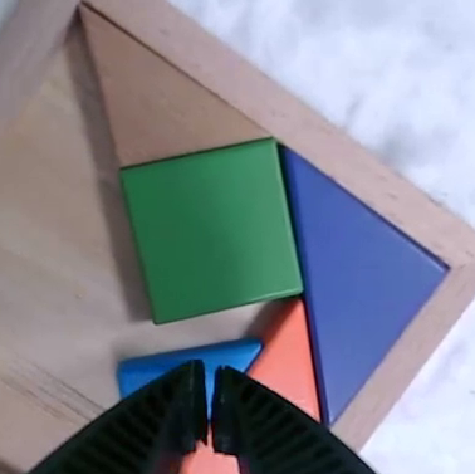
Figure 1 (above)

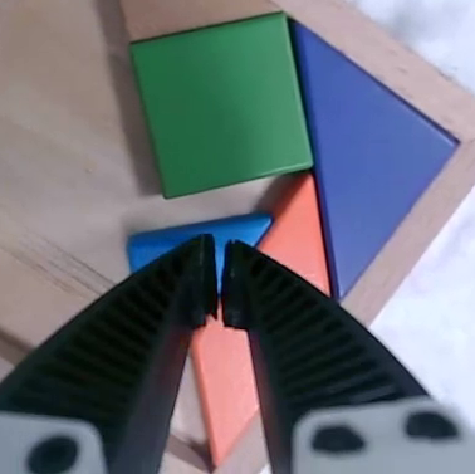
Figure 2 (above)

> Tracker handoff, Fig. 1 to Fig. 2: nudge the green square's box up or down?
up
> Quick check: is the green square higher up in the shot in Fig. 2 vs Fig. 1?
yes
